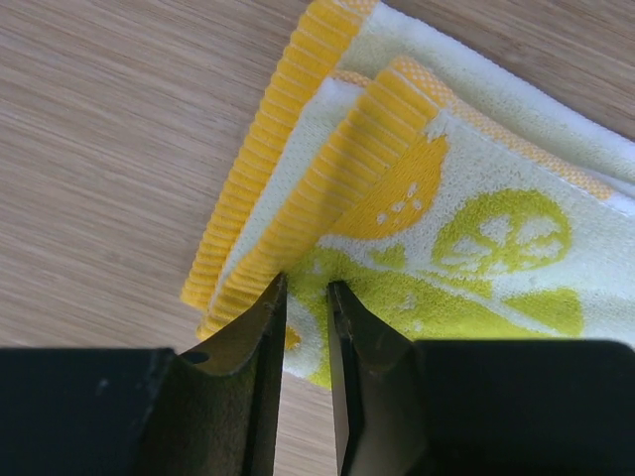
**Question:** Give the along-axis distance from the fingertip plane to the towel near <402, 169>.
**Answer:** 15 millimeters

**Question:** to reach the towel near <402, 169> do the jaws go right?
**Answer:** yes

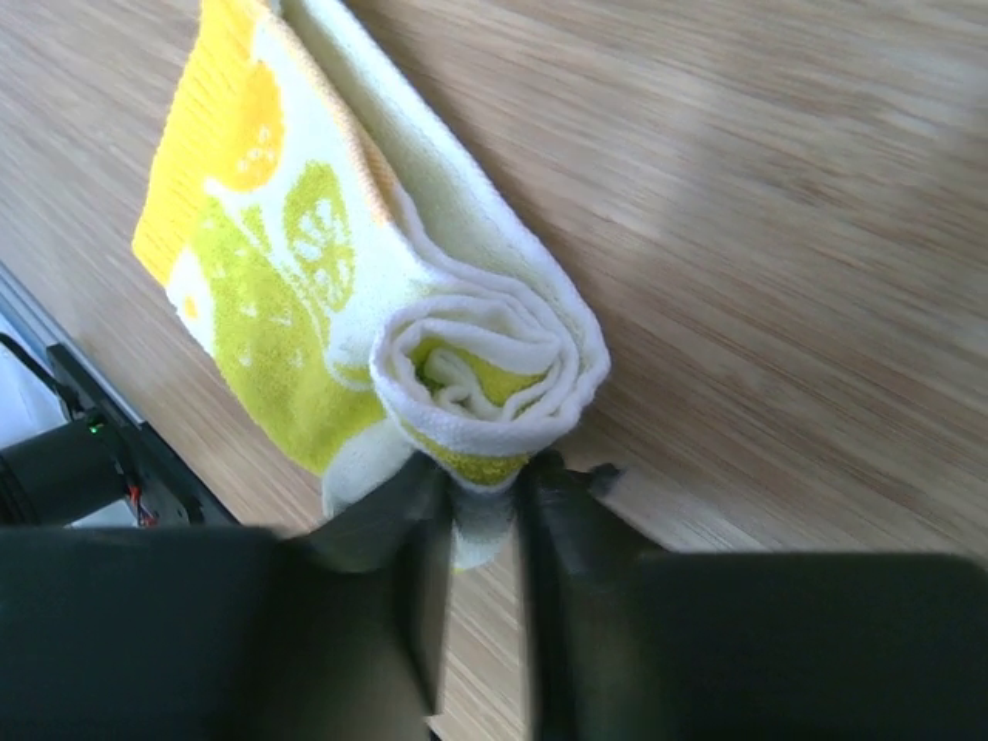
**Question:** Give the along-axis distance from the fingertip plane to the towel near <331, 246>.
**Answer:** 36 millimeters

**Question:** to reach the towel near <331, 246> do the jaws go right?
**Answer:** no

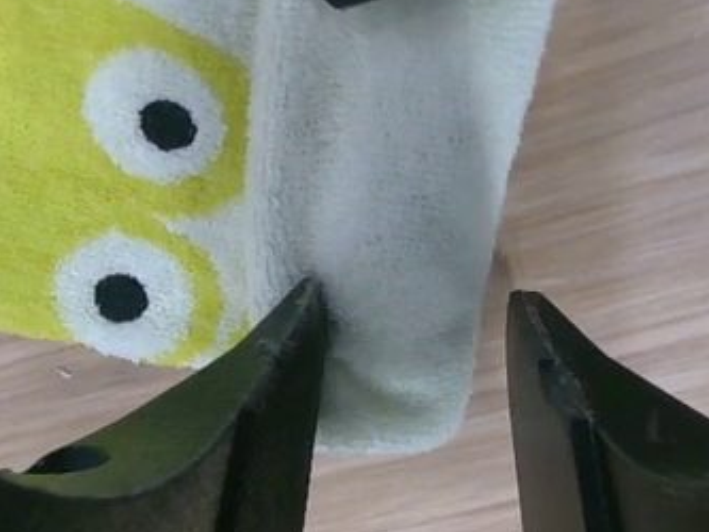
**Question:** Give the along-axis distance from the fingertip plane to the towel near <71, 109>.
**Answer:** 24 millimeters

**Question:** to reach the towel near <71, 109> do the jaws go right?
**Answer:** no

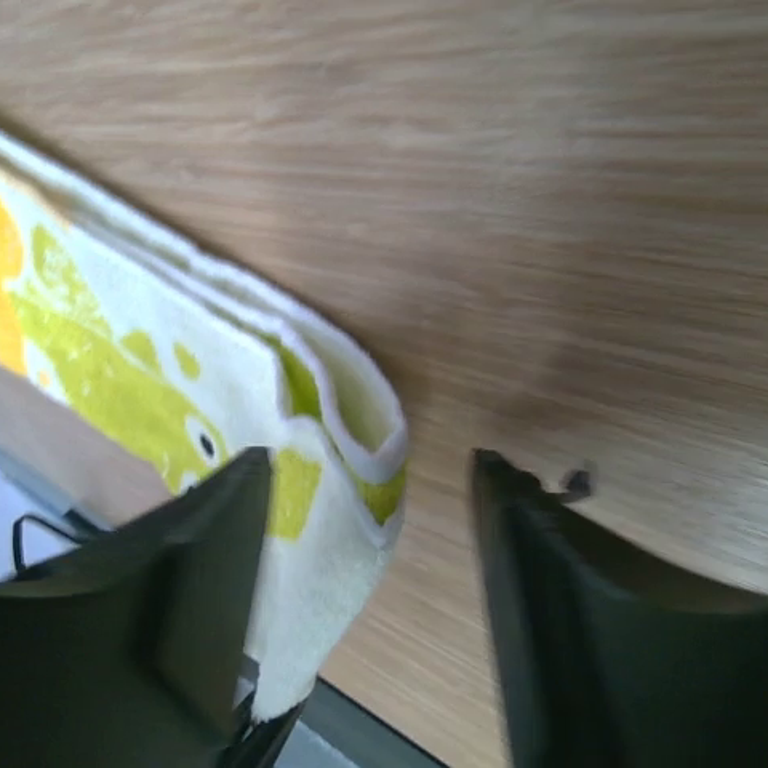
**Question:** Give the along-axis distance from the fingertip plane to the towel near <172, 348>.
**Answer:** 55 millimeters

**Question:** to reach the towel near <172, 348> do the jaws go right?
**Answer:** no

